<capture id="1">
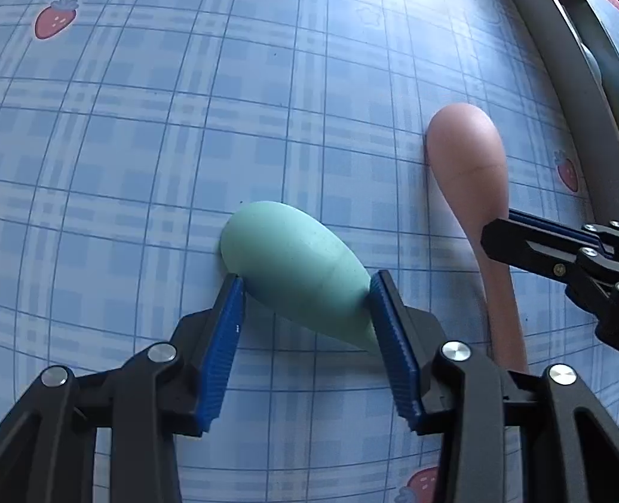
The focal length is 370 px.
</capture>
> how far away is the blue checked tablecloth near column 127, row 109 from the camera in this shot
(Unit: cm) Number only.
13.2
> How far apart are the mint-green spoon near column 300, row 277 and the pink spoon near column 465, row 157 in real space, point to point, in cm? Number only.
8.6
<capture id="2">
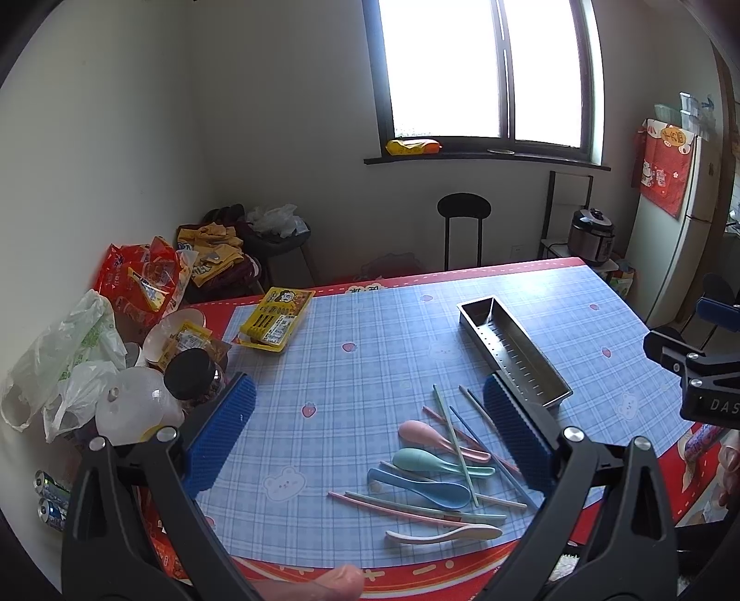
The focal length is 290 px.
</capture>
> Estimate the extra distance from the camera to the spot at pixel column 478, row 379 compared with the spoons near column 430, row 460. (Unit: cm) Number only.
12.1
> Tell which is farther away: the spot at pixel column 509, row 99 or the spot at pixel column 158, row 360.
spot at pixel column 509, row 99
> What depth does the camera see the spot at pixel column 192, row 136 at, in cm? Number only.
96.8
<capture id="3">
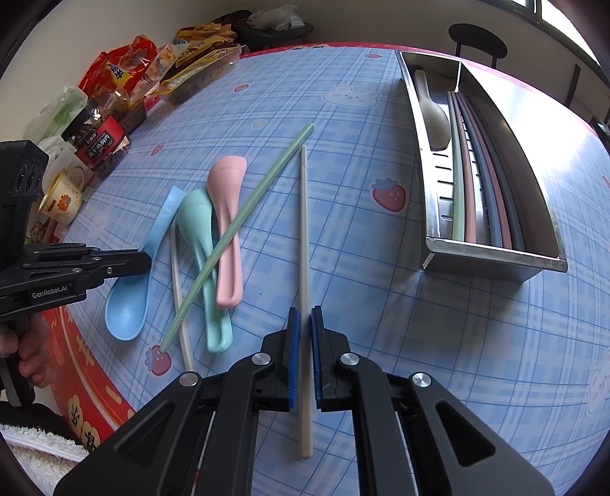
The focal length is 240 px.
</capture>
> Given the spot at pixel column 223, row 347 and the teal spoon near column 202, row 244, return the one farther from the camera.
teal spoon near column 202, row 244
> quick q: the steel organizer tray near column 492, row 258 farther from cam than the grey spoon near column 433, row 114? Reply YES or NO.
NO
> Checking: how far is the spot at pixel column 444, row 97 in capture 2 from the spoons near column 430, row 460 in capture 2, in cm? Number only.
151.6
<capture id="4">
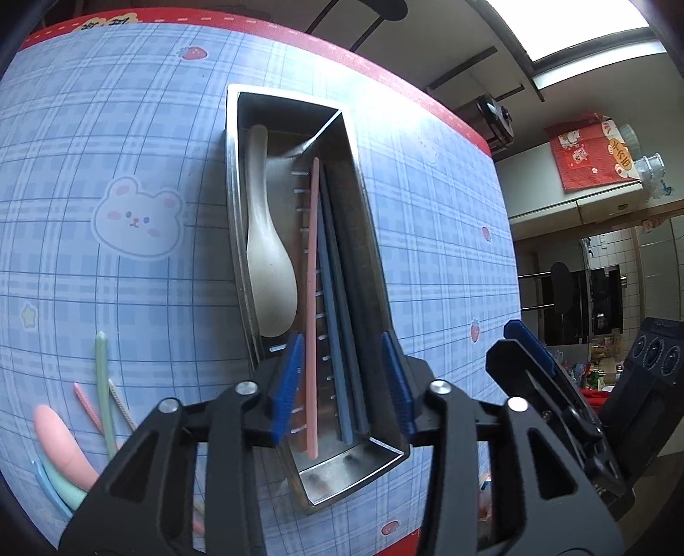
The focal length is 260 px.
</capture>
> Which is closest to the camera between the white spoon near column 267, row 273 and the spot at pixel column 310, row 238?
white spoon near column 267, row 273
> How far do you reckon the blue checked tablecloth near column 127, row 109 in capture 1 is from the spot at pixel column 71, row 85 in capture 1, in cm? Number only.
3.3
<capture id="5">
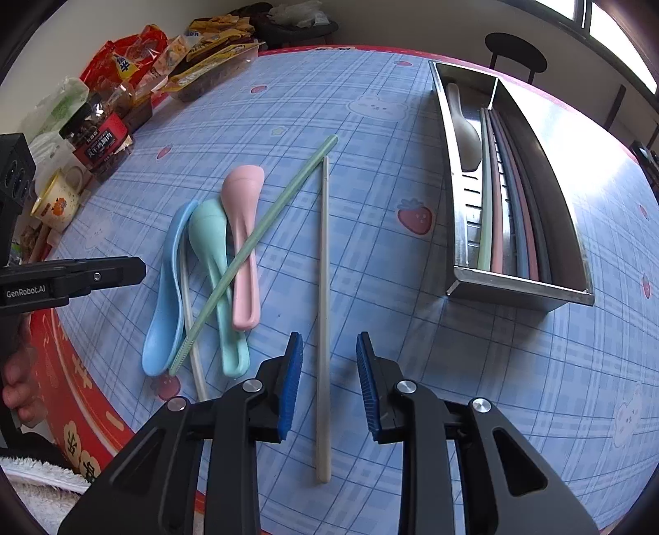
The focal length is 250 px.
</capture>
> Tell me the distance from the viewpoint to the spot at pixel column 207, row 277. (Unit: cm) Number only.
16.8
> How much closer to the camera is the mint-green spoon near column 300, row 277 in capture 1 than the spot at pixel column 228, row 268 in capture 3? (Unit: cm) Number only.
2.7
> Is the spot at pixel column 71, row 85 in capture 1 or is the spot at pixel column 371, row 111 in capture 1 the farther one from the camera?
spot at pixel column 371, row 111 in capture 1
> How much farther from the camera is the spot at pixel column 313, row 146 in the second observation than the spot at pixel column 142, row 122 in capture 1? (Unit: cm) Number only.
102.8
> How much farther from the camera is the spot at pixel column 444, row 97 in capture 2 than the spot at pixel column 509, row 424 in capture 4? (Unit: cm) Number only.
110.1
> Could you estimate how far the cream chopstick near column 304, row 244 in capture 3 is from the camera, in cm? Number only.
15.0
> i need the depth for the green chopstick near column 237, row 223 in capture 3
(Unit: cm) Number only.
16.2
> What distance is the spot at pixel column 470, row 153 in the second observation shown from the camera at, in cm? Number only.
120.9
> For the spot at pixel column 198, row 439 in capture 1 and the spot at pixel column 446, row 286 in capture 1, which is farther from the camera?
spot at pixel column 446, row 286 in capture 1
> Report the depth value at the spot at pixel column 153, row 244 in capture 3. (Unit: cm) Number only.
16.6
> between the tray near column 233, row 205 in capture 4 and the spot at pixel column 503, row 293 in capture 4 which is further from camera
spot at pixel column 503, row 293 in capture 4
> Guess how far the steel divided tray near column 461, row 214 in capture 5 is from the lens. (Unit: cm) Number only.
11.3
